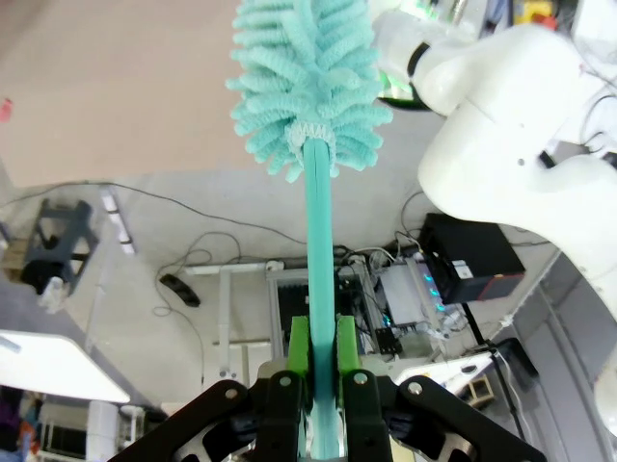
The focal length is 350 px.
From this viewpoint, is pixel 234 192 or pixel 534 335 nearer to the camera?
pixel 234 192

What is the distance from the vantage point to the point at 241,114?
13.5 cm

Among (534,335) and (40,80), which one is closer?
(40,80)

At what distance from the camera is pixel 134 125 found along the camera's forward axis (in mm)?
486

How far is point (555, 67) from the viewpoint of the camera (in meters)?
0.255

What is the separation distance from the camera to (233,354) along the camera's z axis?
9.179 ft

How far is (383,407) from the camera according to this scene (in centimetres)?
9.9

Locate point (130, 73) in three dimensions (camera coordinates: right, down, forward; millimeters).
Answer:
(-270, -240, 425)

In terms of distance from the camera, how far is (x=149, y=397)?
11.759 ft

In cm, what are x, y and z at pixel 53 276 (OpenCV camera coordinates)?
(-120.8, 18.5, 129.4)

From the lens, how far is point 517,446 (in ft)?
0.232

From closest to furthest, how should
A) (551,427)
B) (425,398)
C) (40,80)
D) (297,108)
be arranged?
(425,398) → (297,108) → (40,80) → (551,427)

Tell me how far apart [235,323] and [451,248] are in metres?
1.628

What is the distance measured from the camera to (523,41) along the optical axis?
0.269m

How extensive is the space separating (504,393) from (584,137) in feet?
4.432

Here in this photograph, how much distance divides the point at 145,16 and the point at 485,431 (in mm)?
537

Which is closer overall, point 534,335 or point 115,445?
point 534,335

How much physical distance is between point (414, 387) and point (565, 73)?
1.107ft

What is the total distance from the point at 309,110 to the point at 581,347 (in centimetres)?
342.1

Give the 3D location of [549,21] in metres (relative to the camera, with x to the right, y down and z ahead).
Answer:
(0.448, -0.412, 0.465)

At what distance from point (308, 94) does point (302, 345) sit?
9.4 centimetres

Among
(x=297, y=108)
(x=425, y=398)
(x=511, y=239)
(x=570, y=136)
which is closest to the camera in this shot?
(x=425, y=398)

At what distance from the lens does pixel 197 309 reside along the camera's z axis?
2342mm
